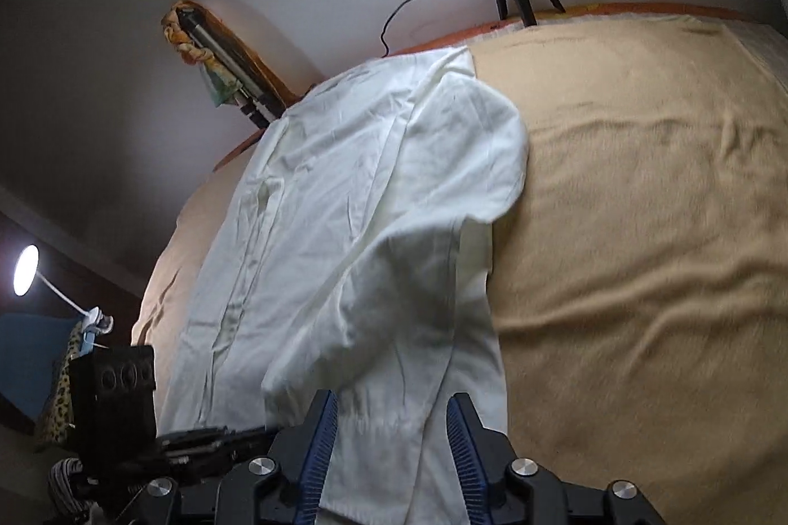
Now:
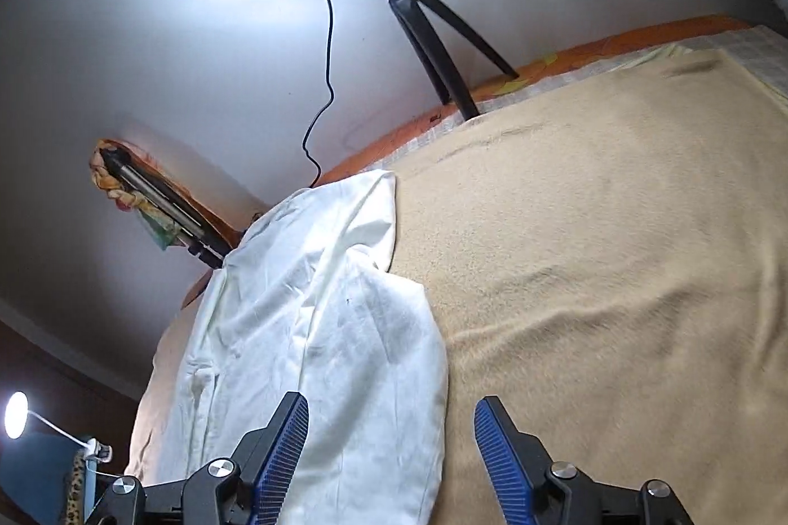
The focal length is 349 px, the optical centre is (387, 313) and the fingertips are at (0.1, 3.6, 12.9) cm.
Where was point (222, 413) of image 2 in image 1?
[292, 210]
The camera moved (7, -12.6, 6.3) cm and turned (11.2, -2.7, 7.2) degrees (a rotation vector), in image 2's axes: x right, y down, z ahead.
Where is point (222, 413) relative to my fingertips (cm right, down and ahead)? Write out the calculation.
Same point in image 1: (292, 210)
Lens distortion: too large to triangulate
Depth by eye ≈ 30.6 cm
Right of the camera ≈ -16.4 cm
Down from the camera ≈ 9.9 cm
From the fingertips = (right, down, depth) - fingertips = (-16.4, 9.9, 30.6) - (0.1, 3.6, 12.9) = (-16.5, 6.3, 17.7) cm
Between the fingers? no
